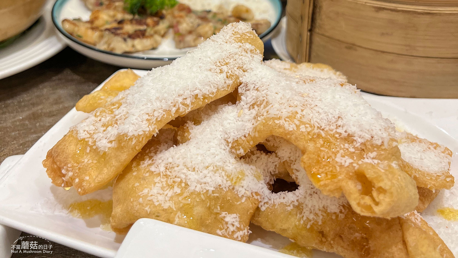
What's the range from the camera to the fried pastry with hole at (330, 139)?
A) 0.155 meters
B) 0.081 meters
A) 0.155 meters
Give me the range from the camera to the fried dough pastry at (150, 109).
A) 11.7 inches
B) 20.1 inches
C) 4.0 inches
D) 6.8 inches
D) 6.8 inches
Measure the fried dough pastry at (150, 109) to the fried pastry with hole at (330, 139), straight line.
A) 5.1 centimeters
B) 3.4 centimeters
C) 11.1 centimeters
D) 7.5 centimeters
D) 7.5 centimeters
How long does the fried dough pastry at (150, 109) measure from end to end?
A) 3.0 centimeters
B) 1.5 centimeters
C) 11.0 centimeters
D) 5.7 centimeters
C) 11.0 centimeters
